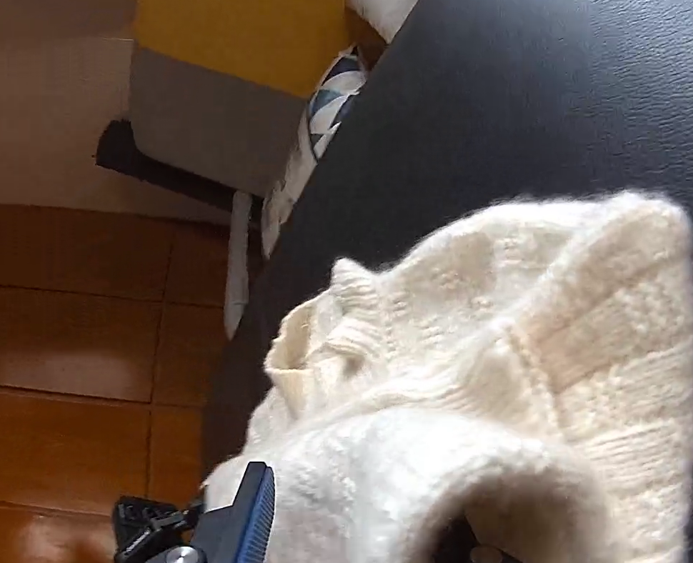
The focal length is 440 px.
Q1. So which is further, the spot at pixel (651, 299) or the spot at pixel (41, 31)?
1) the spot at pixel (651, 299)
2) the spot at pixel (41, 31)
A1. 2

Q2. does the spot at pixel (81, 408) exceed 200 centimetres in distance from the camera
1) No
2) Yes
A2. 1

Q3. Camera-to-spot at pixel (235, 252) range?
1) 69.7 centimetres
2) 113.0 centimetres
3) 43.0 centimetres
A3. 2

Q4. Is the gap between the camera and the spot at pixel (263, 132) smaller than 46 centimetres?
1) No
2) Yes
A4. 1

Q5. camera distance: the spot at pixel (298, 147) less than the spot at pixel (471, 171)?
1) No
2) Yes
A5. 1

